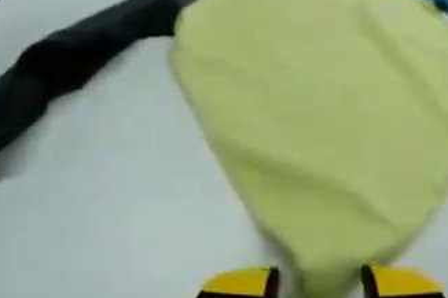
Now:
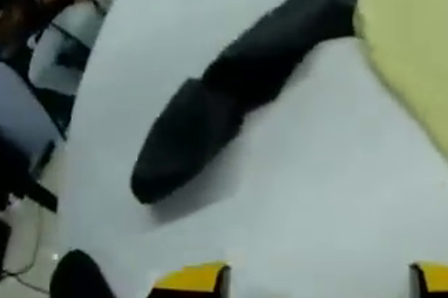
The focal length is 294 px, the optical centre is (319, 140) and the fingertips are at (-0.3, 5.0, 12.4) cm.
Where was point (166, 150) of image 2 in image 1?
out of view
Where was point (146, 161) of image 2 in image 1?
out of view
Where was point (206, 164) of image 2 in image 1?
[13, 139]
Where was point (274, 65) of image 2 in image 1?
[87, 55]
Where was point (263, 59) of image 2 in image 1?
[78, 48]
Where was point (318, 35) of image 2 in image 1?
[139, 31]
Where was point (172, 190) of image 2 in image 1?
out of view
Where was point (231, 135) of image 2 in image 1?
[37, 115]
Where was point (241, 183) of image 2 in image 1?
[34, 163]
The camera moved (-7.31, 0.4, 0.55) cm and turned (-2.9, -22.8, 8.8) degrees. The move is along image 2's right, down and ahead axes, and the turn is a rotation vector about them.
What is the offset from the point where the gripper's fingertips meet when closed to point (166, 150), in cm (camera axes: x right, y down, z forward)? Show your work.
Same point in image 1: out of view, so can't triangulate
Depth: about 16.3 cm
Right of the camera: about -9.4 cm
Down from the camera: about 0.6 cm
Offset = (right, down, depth) - fingertips = (-9.4, 0.6, 16.3) - (-0.3, 5.0, 12.4) = (-9.1, -4.4, 3.9) cm
Between the fingers? no
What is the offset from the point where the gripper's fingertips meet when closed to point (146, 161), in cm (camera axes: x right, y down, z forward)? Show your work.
Same point in image 1: out of view, so can't triangulate
Depth: about 16.0 cm
Right of the camera: about -10.8 cm
Down from the camera: about 1.3 cm
Offset = (right, down, depth) - fingertips = (-10.8, 1.3, 16.0) - (-0.3, 5.0, 12.4) = (-10.5, -3.7, 3.6) cm
Between the fingers? no
